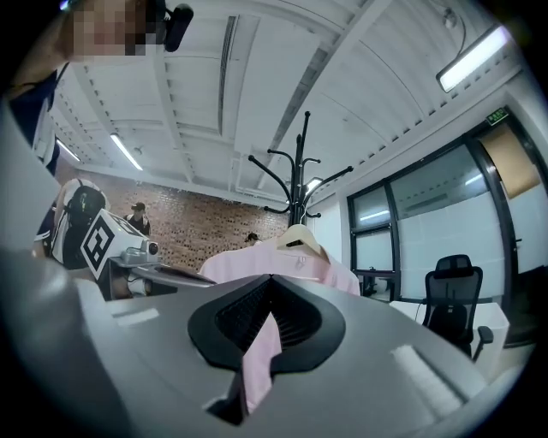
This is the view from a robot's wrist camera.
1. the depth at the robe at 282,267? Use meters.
roughly 0.312m
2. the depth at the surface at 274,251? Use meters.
roughly 0.315m
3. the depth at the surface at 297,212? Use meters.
roughly 0.426m
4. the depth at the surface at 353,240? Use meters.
roughly 2.452m
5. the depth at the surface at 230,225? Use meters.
roughly 3.110m
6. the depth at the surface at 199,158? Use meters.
roughly 2.389m
